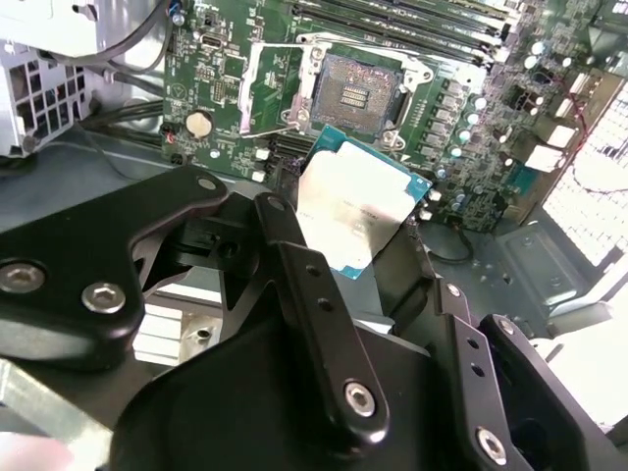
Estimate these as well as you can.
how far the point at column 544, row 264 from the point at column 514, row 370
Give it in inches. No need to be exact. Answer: 8 in
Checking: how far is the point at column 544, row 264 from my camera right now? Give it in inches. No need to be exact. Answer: 11 in
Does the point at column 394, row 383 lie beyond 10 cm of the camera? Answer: nope
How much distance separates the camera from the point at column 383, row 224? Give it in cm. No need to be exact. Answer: 15 cm
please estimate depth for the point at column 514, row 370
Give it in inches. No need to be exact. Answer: 4 in
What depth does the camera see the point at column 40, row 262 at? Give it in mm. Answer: 63 mm
